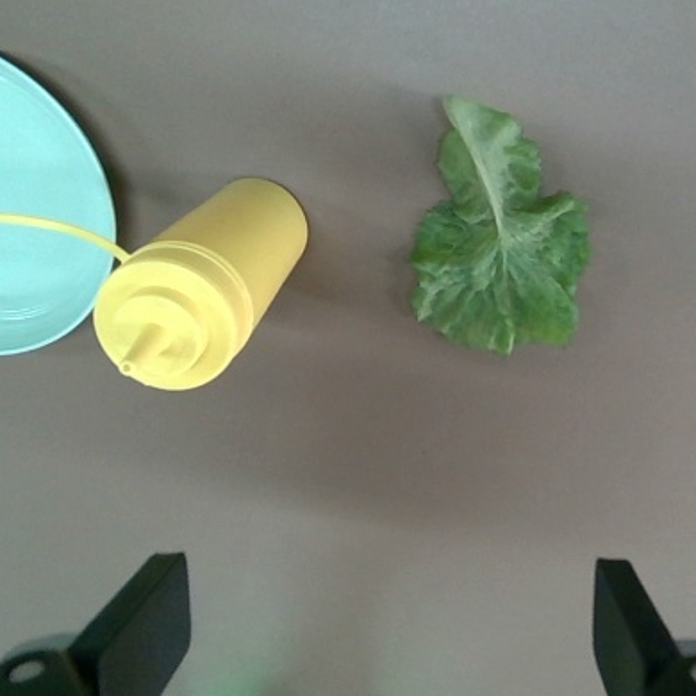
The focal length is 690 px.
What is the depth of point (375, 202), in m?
0.438
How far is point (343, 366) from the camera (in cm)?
48.4
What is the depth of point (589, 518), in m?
0.538
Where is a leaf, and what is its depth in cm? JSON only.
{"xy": [500, 254], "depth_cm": 43.4}
